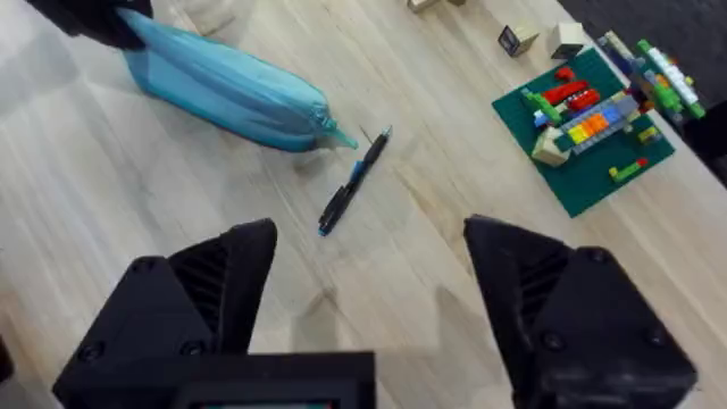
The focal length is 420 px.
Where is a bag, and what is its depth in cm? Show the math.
Location: (200, 74)
Edges: (144, 50), (356, 144)
Apparent size = sqrt((356 - 144)^2 + (144 - 50)^2) = 232 px
Real size ≈ 22.9 cm
Distance = focal length * real size / apparent size = 420 * 22.9 / 232 = 41.5 cm
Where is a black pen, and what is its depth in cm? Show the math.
Location: (336, 206)
Edges: (319, 233), (391, 126)
Apparent size = sqrt((391 - 319)^2 + (233 - 126)^2) = 129 px
Real size ≈ 14.8 cm
Distance = focal length * real size / apparent size = 420 * 14.8 / 129 = 48.2 cm
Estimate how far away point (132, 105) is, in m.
0.463
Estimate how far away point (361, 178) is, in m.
0.456
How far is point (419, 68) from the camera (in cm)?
49.8
